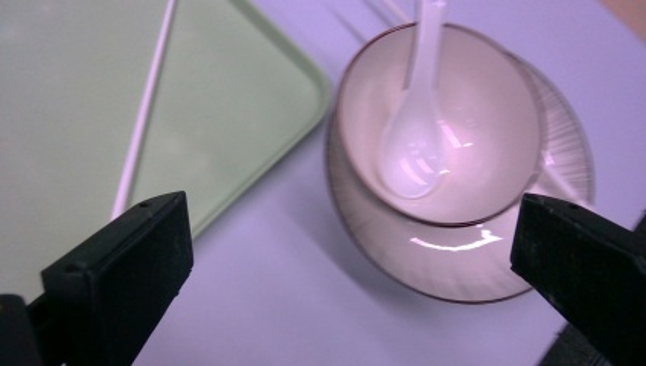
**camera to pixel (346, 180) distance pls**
21.1 centimeters

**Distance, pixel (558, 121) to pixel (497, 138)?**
6.7 centimeters

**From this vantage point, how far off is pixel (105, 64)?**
23.7 centimeters

